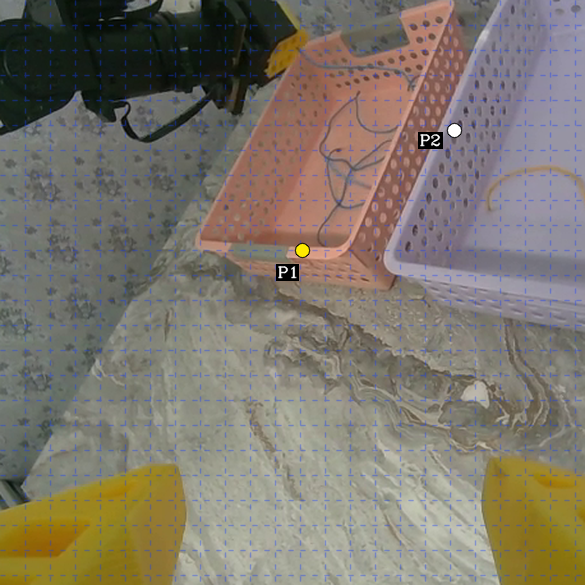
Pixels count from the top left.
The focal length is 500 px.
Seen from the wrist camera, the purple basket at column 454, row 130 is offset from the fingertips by 4.0 inches right.
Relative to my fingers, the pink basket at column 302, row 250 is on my left.
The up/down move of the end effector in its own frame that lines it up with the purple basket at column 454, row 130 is 0.8 inches up.
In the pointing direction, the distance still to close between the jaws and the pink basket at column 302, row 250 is 12.7 inches.
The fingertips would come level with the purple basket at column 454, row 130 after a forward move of 13.6 inches.
